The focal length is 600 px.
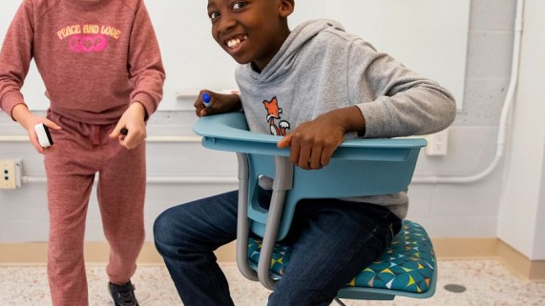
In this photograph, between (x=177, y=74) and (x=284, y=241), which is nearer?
(x=284, y=241)

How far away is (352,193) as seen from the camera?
114cm

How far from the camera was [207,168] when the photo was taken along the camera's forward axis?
2.44 metres

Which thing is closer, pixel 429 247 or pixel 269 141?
pixel 269 141

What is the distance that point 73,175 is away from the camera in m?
1.64

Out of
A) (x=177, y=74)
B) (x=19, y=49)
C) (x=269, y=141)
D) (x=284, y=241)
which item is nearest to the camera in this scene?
(x=269, y=141)

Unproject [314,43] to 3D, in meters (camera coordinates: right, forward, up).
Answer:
(0.09, 1.31, 0.24)

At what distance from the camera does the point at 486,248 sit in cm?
268

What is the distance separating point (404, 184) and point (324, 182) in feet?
0.55

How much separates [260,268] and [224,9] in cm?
56

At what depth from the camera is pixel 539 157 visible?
237cm

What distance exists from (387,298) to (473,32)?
5.40 feet

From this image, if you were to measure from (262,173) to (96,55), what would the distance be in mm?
716

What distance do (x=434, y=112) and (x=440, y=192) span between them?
4.97ft

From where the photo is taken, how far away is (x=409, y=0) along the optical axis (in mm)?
2426

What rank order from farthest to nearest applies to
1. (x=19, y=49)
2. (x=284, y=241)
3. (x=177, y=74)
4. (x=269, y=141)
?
(x=177, y=74), (x=19, y=49), (x=284, y=241), (x=269, y=141)

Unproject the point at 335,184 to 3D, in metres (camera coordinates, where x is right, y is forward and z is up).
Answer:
(0.12, 1.13, -0.06)

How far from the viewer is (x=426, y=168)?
8.46 feet

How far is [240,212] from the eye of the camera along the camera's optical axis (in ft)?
4.03

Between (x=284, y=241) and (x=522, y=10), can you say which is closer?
(x=284, y=241)

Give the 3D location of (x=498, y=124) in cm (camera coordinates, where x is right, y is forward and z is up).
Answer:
(95, 258, 12)

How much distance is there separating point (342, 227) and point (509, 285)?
147cm

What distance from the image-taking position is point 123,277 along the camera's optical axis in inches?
77.6
